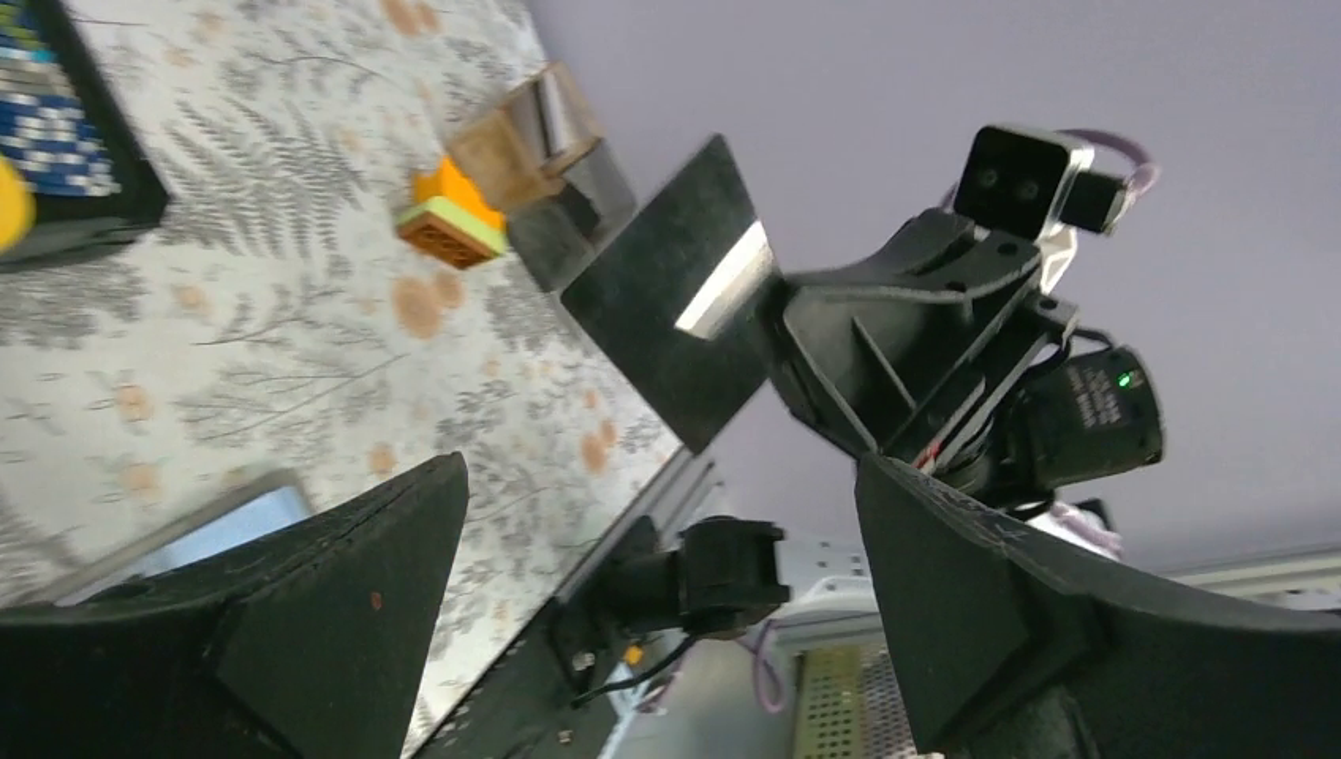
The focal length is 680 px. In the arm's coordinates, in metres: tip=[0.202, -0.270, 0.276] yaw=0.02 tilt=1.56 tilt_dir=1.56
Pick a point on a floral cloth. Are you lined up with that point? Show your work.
Floral cloth: pixel (268, 343)
Spot straight below the gripper: (46, 651)
Offset right in the picture: about 0.019 m
Offset up in the picture: about 0.167 m
Picture right, in the arm's axes = (cos(yaw), sin(yaw)) = (cos(0.02), sin(0.02)) = (1.000, 0.020)
Picture up, in the arm's axes = (-sin(yaw), cos(yaw)) = (-0.020, 1.000)
Move = offset right * picture right + offset up * picture up = 0.019 * (1.000, 0.020) + 0.167 * (-0.020, 1.000) = (0.016, 0.167) m
Target = tip + move = (0.202, -0.270) + (0.016, 0.167) = (0.218, -0.103) m
Length of the move = sqrt(0.016^2 + 0.167^2) = 0.168 m
Lined up (within 0.02 m)? 0.168 >= 0.02, so no
